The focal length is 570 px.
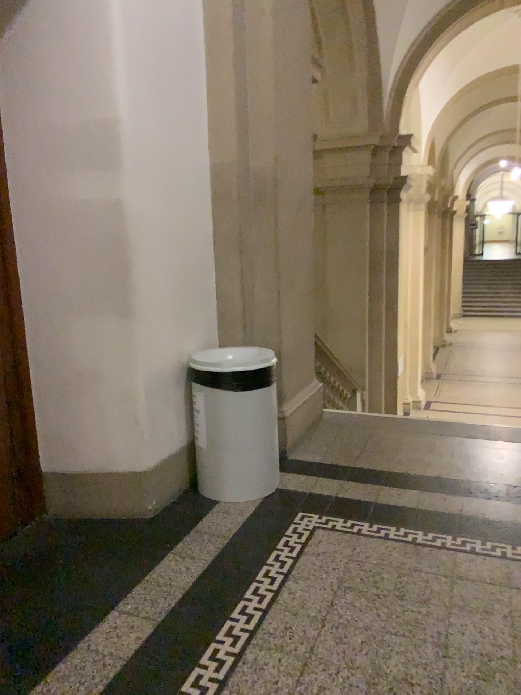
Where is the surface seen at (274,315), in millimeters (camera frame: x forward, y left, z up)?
(3461, -89, 150)

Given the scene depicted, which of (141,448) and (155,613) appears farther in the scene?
(141,448)

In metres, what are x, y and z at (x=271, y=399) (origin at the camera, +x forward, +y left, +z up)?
(2.99, -0.06, -0.31)

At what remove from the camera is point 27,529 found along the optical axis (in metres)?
2.67

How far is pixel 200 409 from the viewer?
295 cm

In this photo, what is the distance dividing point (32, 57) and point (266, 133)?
1253 millimetres

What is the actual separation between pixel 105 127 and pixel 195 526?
183 centimetres

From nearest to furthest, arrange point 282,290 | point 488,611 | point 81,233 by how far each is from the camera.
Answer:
point 488,611
point 81,233
point 282,290

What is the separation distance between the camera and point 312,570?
2.28m

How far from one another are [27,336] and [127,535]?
102cm

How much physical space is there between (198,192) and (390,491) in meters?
1.89

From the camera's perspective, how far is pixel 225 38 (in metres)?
3.03

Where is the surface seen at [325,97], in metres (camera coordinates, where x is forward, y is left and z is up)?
(4.05, -0.47, 1.71)

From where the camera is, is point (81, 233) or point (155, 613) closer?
point (155, 613)

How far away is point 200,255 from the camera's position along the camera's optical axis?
3.18m

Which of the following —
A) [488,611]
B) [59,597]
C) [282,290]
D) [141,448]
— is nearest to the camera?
[488,611]

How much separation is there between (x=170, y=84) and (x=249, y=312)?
1282 mm

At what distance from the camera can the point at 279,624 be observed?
1.97m

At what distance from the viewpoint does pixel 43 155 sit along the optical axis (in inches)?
99.6

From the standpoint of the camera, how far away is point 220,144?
312 cm

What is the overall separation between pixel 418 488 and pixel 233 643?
145 centimetres

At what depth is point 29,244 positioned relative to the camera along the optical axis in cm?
260

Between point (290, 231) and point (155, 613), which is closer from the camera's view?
point (155, 613)
